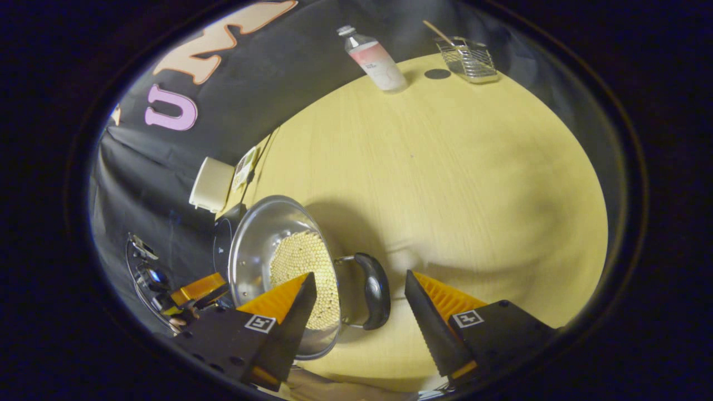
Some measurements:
[request] Is it the surface at [445, 107] or the surface at [480, 162] that's farther from the camera? Tell me briefly.
[reply] The surface at [445, 107] is farther.
[request] Determine whether the surface at [443, 185] or the surface at [277, 211] is closer to the camera. Tell me briefly.
[reply] The surface at [443, 185] is closer.
[request] Tell me the distance from the viewpoint to the surface at [321, 102]. (in inches) Tell me briefly.
[reply] Somewhere near 16.3in.
[request] The surface at [342, 208] is it farther from camera than the surface at [420, 224]?
[reply] Yes
[request] The surface at [445, 107] and the surface at [420, 224]: distance? (in inches) Tell me briefly.
[reply] I'd say 8.1in.
